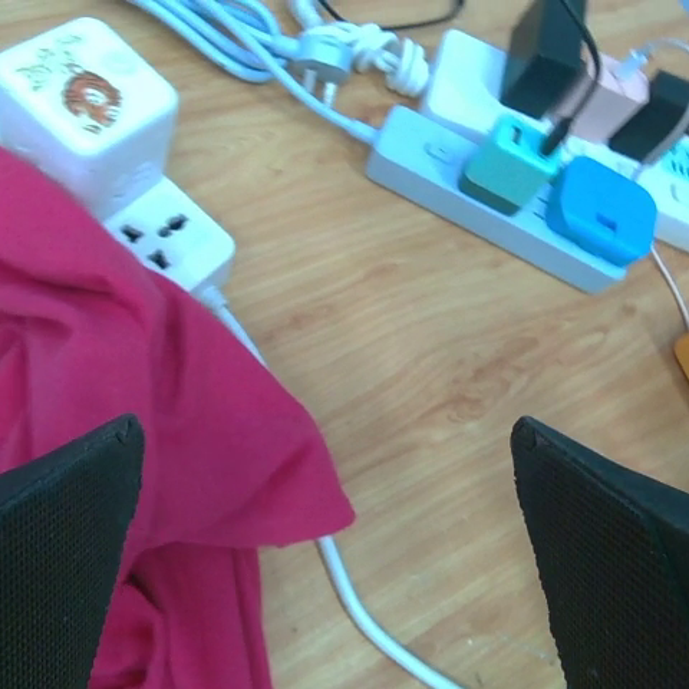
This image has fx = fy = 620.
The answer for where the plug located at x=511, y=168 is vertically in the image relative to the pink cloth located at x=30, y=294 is up.
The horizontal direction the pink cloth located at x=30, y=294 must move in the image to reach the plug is right.
